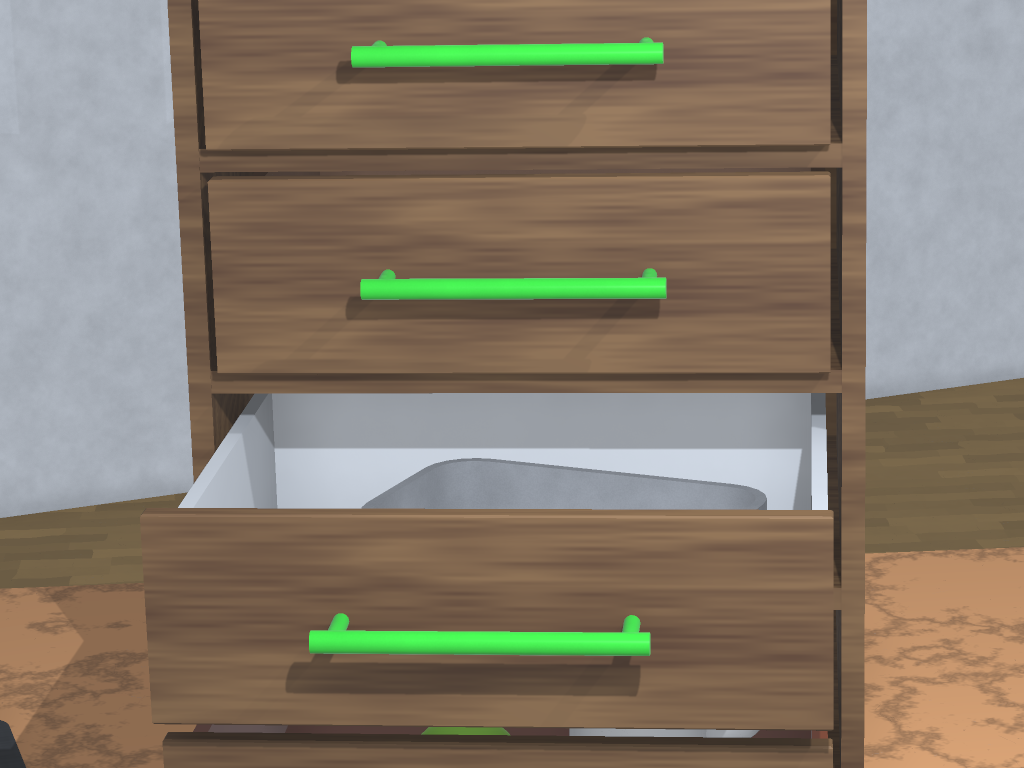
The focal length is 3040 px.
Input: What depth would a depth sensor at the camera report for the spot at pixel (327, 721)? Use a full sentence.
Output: From where the picture was taken, the spot at pixel (327, 721) is about 4.8 ft away.
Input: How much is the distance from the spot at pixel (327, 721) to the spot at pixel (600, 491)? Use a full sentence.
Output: The spot at pixel (327, 721) and the spot at pixel (600, 491) are 0.7 ft apart.
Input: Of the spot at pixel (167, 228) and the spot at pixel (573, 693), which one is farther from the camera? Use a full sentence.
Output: Between the spot at pixel (573, 693) and the spot at pixel (167, 228), the object deeper in the scene is the spot at pixel (167, 228).
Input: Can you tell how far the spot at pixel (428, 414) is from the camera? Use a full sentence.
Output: The range from the camera to the spot at pixel (428, 414) is 5.8 ft.
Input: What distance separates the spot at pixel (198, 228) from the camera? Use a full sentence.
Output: The distance between the lens and the spot at pixel (198, 228) is 5.4 ft.
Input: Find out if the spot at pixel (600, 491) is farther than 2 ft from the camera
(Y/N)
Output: Y
